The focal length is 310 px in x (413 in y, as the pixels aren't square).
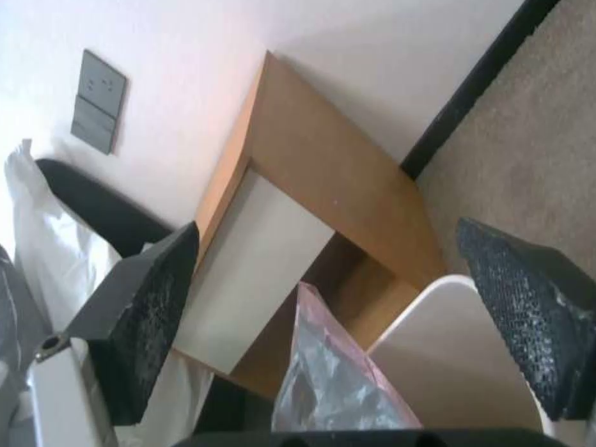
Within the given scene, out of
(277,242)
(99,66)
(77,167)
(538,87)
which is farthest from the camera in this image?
(77,167)

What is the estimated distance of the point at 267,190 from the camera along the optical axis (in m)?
0.427

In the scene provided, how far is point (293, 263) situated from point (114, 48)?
52.1 cm

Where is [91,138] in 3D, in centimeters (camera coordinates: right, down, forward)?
(-50.3, -15.5, 75.0)

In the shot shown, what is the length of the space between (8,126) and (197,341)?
0.623 m

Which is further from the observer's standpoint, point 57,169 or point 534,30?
point 57,169

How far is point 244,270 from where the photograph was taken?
0.502 metres

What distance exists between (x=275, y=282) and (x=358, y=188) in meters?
0.194

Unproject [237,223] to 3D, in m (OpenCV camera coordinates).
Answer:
(-0.088, 0.000, 0.453)

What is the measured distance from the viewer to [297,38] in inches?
24.74

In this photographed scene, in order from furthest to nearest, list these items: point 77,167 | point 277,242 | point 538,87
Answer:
1. point 77,167
2. point 538,87
3. point 277,242

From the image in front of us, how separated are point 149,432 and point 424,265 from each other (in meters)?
0.563

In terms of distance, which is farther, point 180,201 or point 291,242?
point 180,201

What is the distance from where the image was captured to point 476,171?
63.2cm

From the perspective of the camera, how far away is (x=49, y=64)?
665 mm

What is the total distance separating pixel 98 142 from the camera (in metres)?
0.755

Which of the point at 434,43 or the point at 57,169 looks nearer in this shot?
the point at 434,43

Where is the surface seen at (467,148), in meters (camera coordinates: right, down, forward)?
(0.372, -0.124, 0.673)

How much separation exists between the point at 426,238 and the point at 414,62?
11.02 inches

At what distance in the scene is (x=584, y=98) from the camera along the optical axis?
0.493 m

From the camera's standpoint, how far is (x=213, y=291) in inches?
20.69

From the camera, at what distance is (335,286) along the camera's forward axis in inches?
31.83

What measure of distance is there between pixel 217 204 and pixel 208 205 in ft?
0.505
